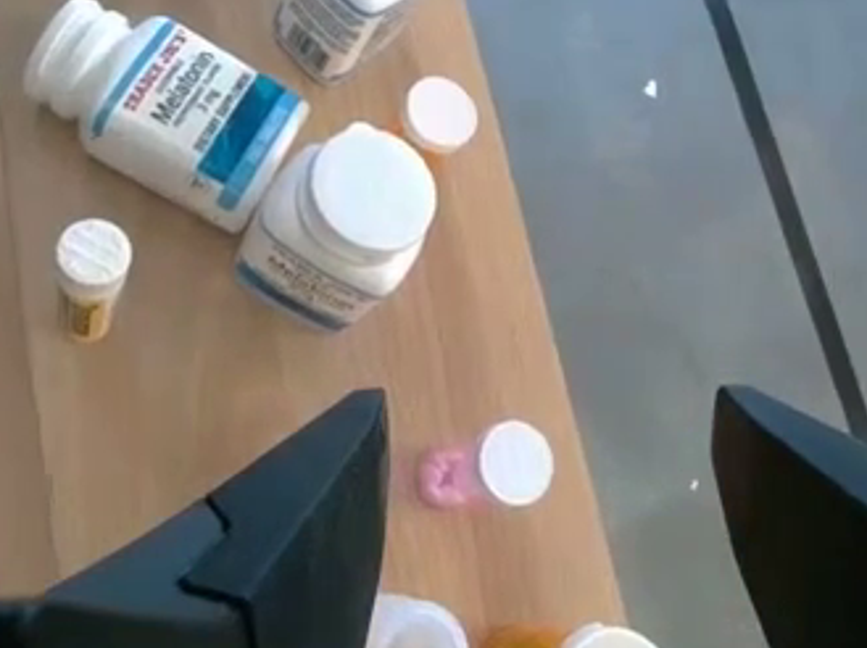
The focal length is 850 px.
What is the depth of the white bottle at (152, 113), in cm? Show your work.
Real size ≈ 5.3 cm
Edges: (120, 169), (198, 34)
Size in pixels = √((198 − 120)² + (169 − 34)²) = 156 px
Distance from the camera = focal length × real size / size in pixels = 850 × 5.3 / 156 = 28.9 cm
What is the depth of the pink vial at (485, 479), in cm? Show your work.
Real size ≈ 2.2 cm
Edges: (484, 436), (487, 505)
Size in pixels = √((487 − 484)² + (505 − 436)²) = 69 px
Distance from the camera = focal length × real size / size in pixels = 850 × 2.2 / 69 = 27.1 cm
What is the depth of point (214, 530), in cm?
6.7
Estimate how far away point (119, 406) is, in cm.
28.1
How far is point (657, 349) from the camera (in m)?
1.655
